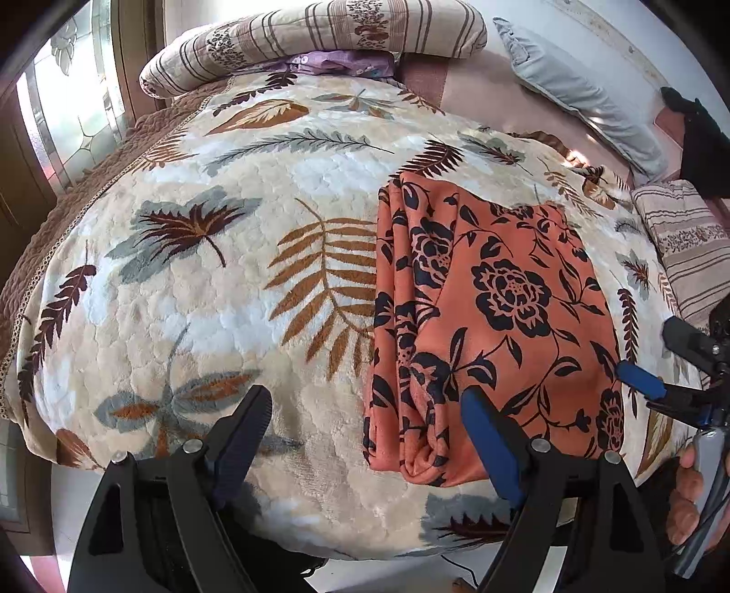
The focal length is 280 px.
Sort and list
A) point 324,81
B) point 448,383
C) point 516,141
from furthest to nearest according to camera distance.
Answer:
1. point 516,141
2. point 324,81
3. point 448,383

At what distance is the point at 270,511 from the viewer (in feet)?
0.45

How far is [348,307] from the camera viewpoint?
0.685 ft

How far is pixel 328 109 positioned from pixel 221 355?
1.457 ft

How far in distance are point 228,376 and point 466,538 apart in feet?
0.70

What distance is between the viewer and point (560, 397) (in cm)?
15.6

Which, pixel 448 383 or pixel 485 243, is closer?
pixel 448 383

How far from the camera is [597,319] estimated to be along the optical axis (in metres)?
0.20

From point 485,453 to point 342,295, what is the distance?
15.5 cm

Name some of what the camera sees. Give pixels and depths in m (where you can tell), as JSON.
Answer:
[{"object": "grey pillow", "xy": [580, 91]}, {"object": "purple cloth", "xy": [337, 62]}, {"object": "striped bolster", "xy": [319, 41]}, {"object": "leaf-patterned blanket", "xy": [227, 255], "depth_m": 0.213}, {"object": "striped pillow", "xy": [685, 251]}]

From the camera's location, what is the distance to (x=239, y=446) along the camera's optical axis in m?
0.08

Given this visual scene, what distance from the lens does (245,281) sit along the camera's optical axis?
0.20 metres

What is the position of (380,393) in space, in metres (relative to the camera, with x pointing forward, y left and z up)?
(0.158, -0.010, -0.047)

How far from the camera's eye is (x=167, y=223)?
21.8 cm

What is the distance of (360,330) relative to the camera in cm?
20.2

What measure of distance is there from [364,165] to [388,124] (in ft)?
0.46

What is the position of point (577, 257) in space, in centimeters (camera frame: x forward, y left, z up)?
(23.2, -23.0, 6.1)

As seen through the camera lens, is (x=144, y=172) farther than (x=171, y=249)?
Yes
